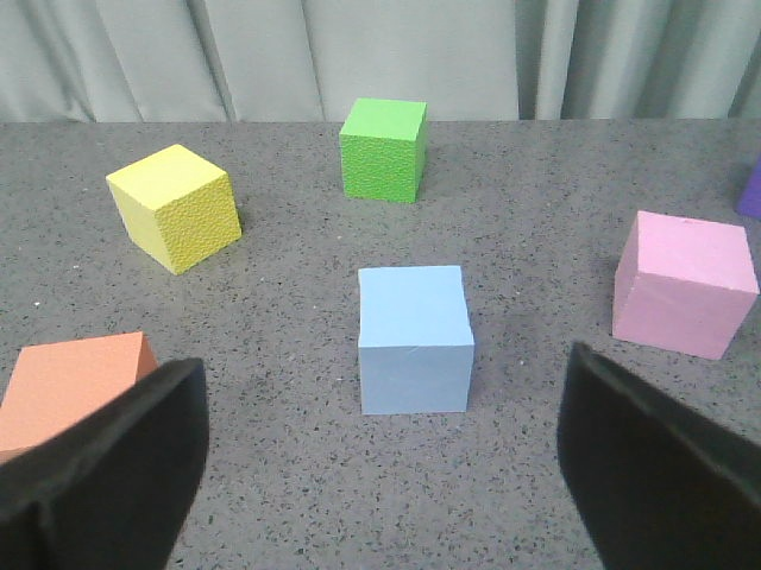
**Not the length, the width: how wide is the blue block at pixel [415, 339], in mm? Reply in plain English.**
In reality, the blue block at pixel [415, 339] is 58 millimeters wide.

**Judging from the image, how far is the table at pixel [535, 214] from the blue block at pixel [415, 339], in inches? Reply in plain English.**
Between the table at pixel [535, 214] and the blue block at pixel [415, 339], the distance is 8.5 inches.

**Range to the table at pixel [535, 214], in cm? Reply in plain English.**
The table at pixel [535, 214] lies at roughly 46.8 centimeters from the camera.

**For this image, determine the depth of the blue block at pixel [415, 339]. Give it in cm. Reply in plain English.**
The blue block at pixel [415, 339] sits 29.8 centimeters from the camera.

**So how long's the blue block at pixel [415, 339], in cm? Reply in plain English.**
Along its longest axis, the blue block at pixel [415, 339] measures 8.4 centimeters.

